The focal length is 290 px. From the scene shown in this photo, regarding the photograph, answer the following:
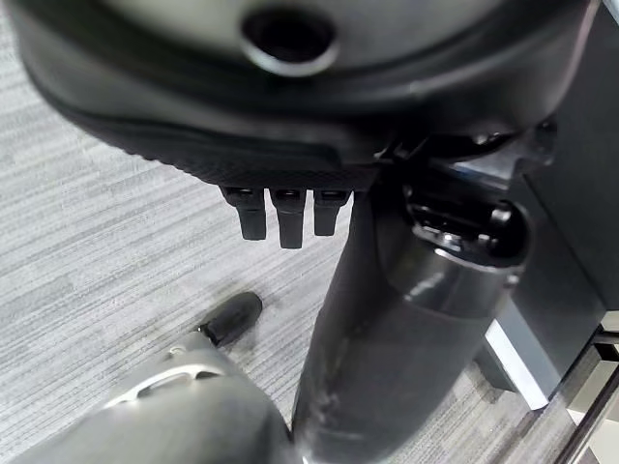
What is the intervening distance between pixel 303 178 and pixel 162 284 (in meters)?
0.53

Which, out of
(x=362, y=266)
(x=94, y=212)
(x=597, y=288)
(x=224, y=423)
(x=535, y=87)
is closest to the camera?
(x=535, y=87)

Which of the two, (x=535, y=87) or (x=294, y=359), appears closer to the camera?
(x=535, y=87)

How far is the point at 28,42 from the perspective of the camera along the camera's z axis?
0.05 meters

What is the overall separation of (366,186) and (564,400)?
96.3cm

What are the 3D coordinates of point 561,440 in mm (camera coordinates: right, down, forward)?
(571, 473, 693)

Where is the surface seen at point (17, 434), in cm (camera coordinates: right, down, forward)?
(-45.7, 28.6, 42.1)

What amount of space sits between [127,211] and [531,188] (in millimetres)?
796

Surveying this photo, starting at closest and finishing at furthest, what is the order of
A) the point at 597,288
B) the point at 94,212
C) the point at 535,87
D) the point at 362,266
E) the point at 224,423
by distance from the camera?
the point at 535,87 → the point at 362,266 → the point at 224,423 → the point at 94,212 → the point at 597,288

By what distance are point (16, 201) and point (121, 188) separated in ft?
0.50

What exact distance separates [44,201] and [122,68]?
24.38 inches

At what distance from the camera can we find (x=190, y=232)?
0.55m

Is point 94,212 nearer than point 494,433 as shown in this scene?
Yes

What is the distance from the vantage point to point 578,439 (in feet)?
1.76

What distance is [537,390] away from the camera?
0.54m

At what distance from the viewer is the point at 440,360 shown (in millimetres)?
69

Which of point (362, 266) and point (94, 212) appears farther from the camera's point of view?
point (94, 212)

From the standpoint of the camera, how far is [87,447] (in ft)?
0.46

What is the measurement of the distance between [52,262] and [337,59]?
0.62 m

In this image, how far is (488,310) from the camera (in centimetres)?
6.3

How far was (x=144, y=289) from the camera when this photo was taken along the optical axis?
506mm

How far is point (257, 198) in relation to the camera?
113mm

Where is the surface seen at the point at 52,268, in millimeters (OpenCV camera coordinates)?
(-438, 40, 471)
